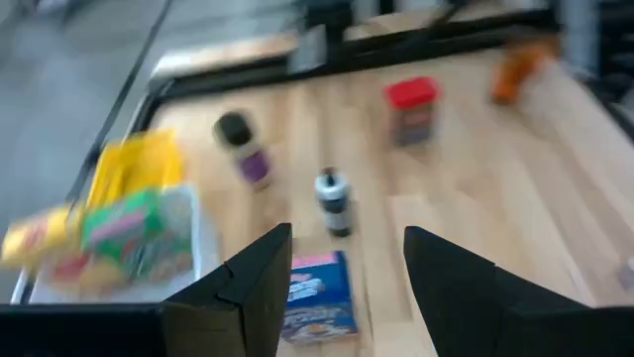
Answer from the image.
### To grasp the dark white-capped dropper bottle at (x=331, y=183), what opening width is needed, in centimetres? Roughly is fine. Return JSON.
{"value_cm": 3}

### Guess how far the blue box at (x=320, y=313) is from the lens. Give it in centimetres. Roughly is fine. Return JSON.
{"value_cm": 25}

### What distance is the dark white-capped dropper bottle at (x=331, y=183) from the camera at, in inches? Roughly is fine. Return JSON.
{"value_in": 13}

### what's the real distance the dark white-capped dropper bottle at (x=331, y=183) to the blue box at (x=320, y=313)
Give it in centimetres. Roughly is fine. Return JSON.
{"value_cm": 13}

